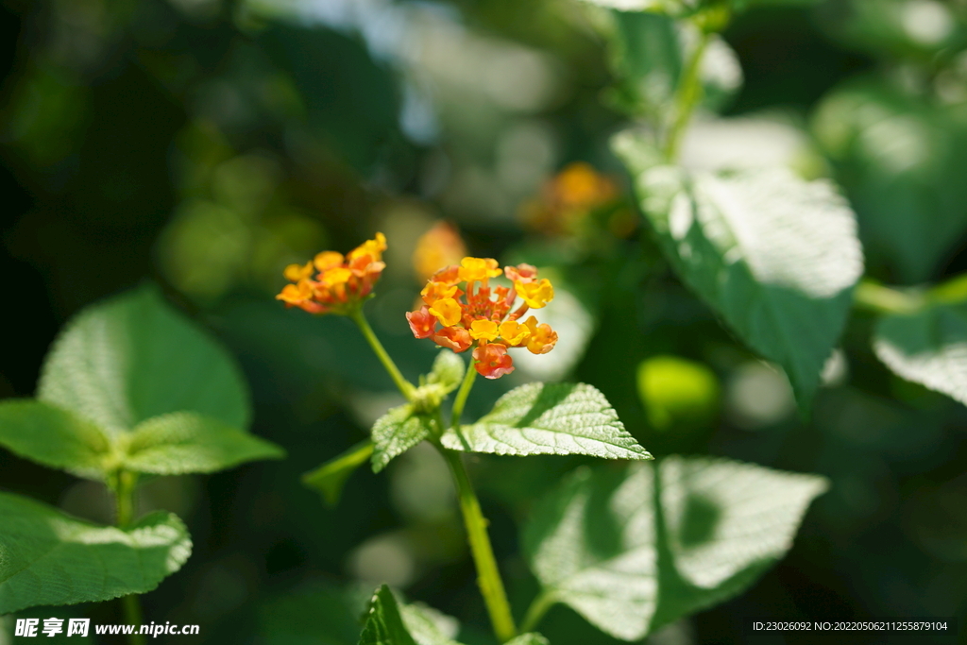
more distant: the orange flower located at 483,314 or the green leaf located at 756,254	The green leaf
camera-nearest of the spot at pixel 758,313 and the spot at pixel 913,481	The spot at pixel 758,313
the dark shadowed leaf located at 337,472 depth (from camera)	207 mm
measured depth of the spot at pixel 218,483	305 mm
